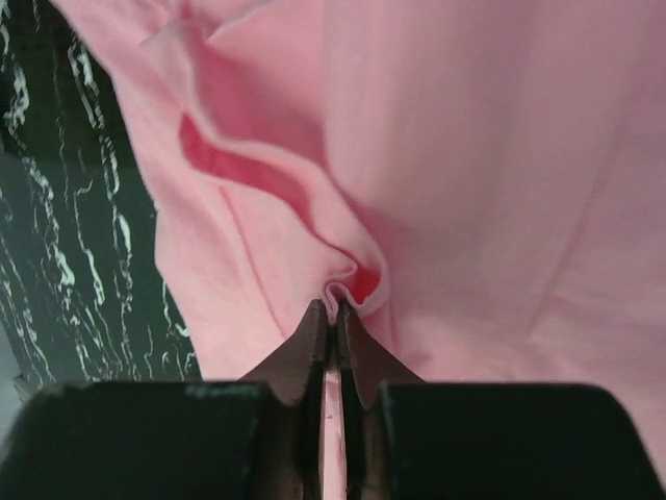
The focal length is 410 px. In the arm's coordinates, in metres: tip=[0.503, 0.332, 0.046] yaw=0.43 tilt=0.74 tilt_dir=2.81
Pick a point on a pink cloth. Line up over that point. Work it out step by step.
Pink cloth: pixel (444, 164)
Going straight down, the gripper lands at: (349, 294)
Error right in the image ≈ 0.031 m
Error up in the image ≈ 0.051 m
Image right, in the arm's axes = (cos(yaw), sin(yaw)) = (cos(0.43), sin(0.43)) = (0.909, 0.417)
Image up, in the arm's axes = (-sin(yaw), cos(yaw)) = (-0.417, 0.909)
Move = error right · image right + error up · image up = 0.031 · (0.909, 0.417) + 0.051 · (-0.417, 0.909) = (0.007, 0.059) m
Goal = tip + move = (0.503, 0.332) + (0.007, 0.059) = (0.510, 0.391) m
Distance to move = √(0.007² + 0.059²) = 0.059 m
Lined up to begin with (within 0.02 m)? 0.059 ≥ 0.02, so no
